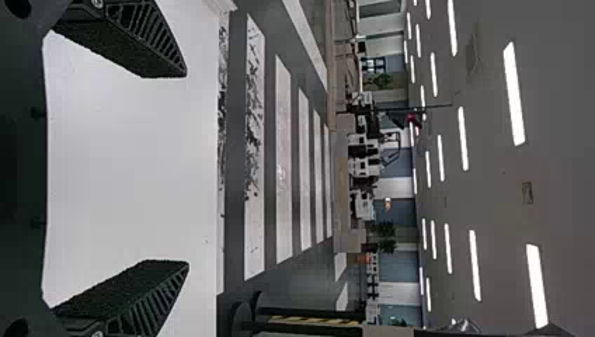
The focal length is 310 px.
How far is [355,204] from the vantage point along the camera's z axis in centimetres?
911.5

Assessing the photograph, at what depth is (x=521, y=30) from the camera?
11.375ft

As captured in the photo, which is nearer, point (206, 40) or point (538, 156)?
point (206, 40)

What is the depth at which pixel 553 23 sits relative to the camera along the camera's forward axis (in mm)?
2865

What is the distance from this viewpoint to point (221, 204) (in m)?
2.08

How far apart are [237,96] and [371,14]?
13.27m

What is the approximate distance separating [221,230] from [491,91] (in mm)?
4387

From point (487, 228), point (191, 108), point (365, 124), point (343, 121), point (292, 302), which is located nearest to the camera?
point (191, 108)

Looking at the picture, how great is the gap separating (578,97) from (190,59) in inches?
128.07

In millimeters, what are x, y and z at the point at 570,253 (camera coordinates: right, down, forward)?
(2446, 787, 2759)

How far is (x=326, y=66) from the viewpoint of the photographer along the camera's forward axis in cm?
672.3

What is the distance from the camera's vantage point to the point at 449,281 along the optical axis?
7891 mm

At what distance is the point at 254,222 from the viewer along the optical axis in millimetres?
2602

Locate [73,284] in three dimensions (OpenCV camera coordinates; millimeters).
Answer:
(-238, 122, 314)

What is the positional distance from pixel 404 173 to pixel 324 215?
9.80 metres

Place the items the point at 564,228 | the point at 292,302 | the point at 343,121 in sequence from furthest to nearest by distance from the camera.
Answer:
the point at 343,121 > the point at 292,302 > the point at 564,228

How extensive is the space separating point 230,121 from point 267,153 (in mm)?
737

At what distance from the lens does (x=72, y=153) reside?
0.32m

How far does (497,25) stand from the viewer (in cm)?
414.8

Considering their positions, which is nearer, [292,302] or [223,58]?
[223,58]

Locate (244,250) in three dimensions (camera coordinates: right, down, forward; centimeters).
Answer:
(-45.1, 65.6, 239.5)

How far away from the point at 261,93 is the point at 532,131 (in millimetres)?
2968

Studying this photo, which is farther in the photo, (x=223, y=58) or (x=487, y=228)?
(x=487, y=228)
